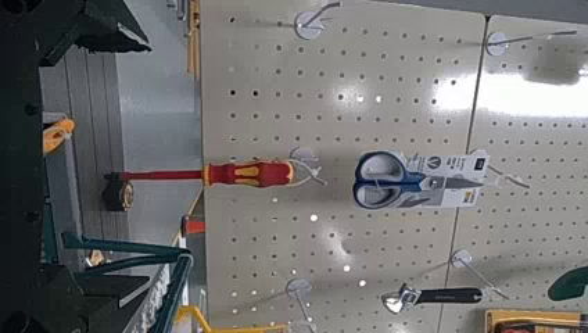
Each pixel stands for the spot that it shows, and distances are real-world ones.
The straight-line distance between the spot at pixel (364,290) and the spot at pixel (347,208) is 14.8 centimeters.
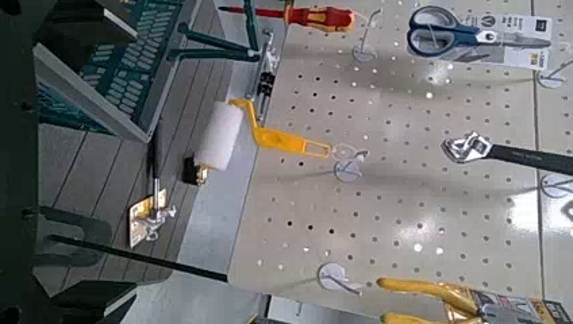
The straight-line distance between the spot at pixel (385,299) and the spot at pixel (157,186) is 53.4 centimeters.
